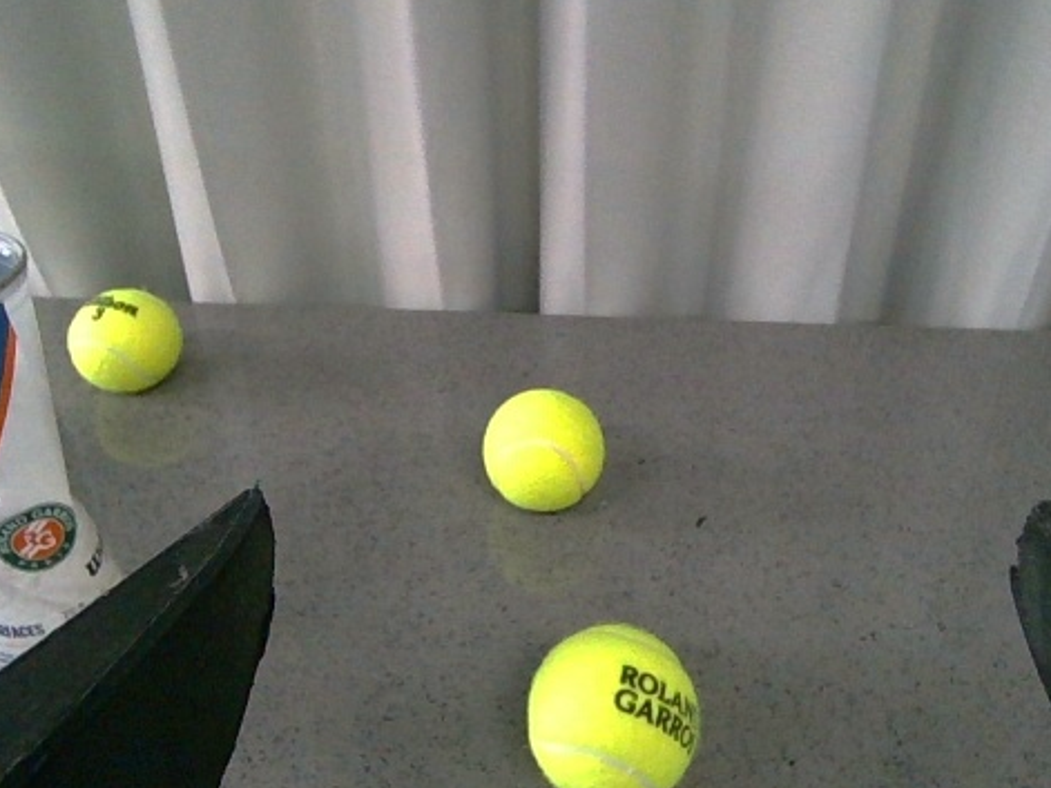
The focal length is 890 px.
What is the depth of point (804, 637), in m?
0.43
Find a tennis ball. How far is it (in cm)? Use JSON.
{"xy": [612, 710], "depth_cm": 33.2}
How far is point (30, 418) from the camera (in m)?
0.31
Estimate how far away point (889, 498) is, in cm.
52.2
